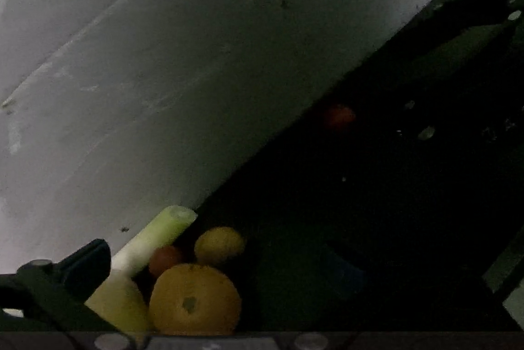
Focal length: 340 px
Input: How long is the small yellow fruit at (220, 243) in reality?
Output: About 2.8 cm, I think.
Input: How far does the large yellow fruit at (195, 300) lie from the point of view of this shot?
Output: About 15.9 cm from the camera.
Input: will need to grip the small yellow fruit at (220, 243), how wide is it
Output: My estimate is 2.0 cm.
